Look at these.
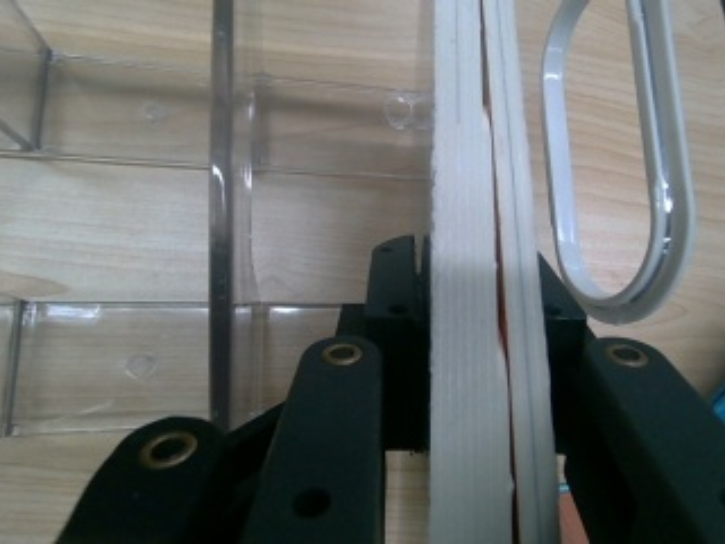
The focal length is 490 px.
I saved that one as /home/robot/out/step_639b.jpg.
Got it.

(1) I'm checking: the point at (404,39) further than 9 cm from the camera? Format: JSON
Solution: {"estimate": true}
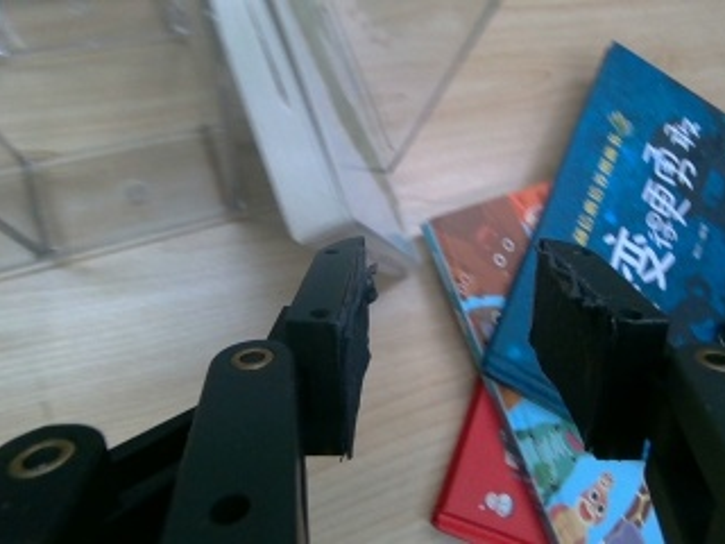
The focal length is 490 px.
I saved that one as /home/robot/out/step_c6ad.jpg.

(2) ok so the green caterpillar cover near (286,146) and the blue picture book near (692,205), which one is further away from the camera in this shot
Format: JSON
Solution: {"estimate": "blue picture book"}
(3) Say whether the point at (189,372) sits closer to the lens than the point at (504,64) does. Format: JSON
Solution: {"estimate": true}
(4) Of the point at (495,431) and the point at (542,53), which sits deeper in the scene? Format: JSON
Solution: {"estimate": "point at (542,53)"}
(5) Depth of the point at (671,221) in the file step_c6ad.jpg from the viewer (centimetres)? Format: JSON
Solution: {"estimate_cm": 26}
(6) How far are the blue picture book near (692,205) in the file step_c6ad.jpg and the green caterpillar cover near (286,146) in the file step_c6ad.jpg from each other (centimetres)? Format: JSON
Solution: {"estimate_cm": 25}
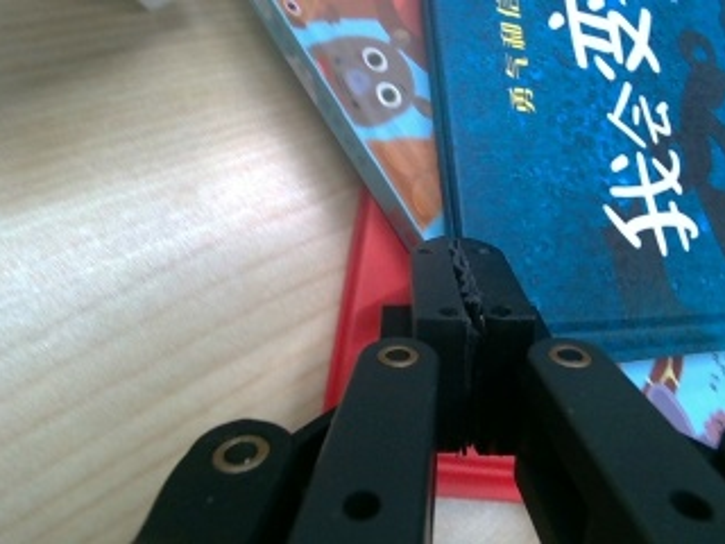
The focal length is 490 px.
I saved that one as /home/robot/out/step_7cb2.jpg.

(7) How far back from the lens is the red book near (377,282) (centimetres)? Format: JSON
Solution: {"estimate_cm": 12}
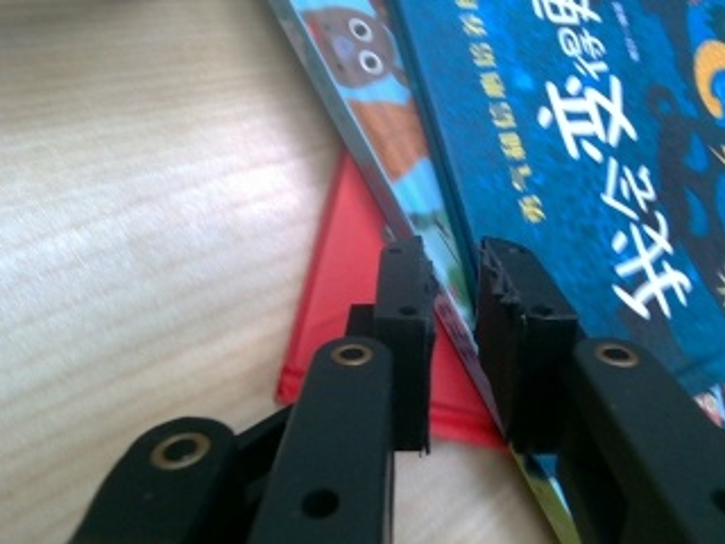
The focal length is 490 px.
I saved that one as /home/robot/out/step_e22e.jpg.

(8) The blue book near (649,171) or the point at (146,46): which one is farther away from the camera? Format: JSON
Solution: {"estimate": "blue book near (649,171)"}
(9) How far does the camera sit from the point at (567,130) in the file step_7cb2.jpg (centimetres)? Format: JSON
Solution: {"estimate_cm": 12}
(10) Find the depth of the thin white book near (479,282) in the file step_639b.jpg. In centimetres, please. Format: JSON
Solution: {"estimate_cm": 8}
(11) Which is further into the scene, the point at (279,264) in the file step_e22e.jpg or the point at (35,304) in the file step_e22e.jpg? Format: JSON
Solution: {"estimate": "point at (279,264) in the file step_e22e.jpg"}
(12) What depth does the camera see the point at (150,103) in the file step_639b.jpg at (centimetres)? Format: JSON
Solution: {"estimate_cm": 21}
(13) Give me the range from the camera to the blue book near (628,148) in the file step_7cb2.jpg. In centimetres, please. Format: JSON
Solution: {"estimate_cm": 13}
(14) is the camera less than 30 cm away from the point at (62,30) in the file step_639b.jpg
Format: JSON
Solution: {"estimate": true}
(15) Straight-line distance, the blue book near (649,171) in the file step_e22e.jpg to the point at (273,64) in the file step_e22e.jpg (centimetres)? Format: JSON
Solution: {"estimate_cm": 12}
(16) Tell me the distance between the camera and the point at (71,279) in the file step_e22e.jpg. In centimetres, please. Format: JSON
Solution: {"estimate_cm": 11}
